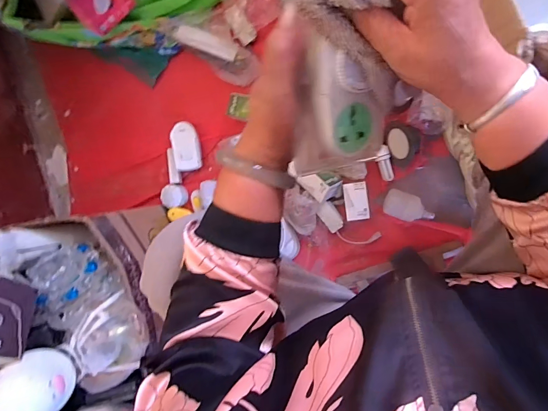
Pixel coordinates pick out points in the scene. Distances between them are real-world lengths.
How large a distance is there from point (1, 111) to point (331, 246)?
84.6cm

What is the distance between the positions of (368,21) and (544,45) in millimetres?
319

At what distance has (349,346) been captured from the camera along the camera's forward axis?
0.28 m

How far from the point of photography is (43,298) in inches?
25.18

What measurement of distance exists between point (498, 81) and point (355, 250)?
622mm

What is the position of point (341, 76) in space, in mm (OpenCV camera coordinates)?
(51, -95, 257)

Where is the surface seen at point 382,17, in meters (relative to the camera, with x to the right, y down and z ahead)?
(0.070, -0.119, 0.218)

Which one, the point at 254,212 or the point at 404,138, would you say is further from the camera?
the point at 404,138

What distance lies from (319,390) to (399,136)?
59.2 centimetres

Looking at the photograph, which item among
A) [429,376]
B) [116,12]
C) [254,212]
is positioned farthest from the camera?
[116,12]

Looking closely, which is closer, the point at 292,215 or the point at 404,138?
the point at 404,138

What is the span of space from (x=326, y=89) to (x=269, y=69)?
0.04 metres

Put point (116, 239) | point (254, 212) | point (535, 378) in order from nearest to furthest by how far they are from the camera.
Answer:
point (535, 378), point (254, 212), point (116, 239)

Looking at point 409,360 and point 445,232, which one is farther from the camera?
point 445,232

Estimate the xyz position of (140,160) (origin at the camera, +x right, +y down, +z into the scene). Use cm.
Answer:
(-33.4, -11.6, 96.7)

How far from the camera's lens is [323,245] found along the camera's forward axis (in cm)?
80.9

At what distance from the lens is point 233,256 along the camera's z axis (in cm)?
31.3

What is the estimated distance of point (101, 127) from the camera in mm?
967

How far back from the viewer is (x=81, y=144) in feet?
3.23

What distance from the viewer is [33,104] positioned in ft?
3.30

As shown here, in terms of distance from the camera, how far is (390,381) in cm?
22.0

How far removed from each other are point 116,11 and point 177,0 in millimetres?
125

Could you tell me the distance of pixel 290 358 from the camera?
326 mm
